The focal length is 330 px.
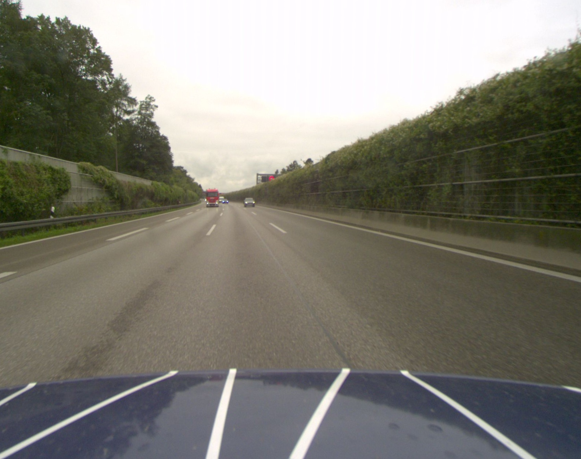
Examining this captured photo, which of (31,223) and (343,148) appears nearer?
(31,223)

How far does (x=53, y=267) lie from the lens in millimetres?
8007

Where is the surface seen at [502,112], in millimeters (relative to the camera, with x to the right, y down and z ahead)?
(5164, -2981, 9198)

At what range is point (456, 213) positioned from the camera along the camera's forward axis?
12.1 metres

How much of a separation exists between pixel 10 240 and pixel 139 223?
942 cm

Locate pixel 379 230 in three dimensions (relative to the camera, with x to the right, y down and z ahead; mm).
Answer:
(3704, -36, 15687)

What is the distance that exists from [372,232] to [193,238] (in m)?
7.71

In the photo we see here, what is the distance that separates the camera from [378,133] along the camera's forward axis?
723 inches

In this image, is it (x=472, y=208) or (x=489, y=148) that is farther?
(x=472, y=208)

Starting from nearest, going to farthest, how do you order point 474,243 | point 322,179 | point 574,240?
1. point 574,240
2. point 474,243
3. point 322,179

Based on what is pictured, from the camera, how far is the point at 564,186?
853cm

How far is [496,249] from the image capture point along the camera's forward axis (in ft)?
30.3

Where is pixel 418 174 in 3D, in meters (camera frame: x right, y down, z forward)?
(4.82, -2.23, 14.07)

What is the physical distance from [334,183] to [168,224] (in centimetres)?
1213

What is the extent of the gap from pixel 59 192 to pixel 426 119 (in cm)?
1905

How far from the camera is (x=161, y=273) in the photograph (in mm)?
7442

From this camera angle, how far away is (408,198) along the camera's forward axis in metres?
14.5

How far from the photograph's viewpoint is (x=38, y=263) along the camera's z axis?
27.6 ft

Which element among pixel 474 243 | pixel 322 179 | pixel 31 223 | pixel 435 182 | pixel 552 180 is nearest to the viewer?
pixel 552 180

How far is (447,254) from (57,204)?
69.5ft

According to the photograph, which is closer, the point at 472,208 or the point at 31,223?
the point at 472,208

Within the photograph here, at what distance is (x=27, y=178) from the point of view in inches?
584

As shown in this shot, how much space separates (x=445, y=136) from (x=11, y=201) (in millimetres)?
18338
